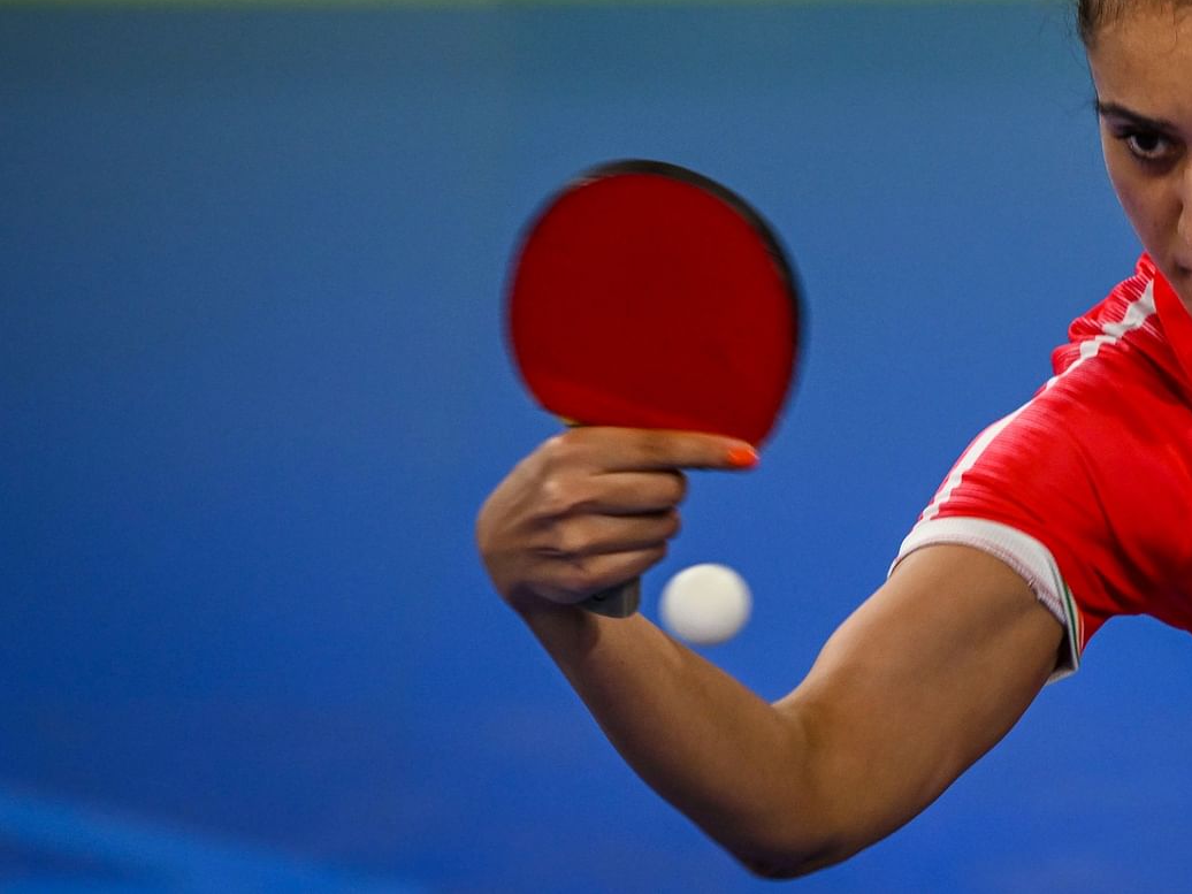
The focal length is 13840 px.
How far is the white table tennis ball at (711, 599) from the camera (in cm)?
667.1
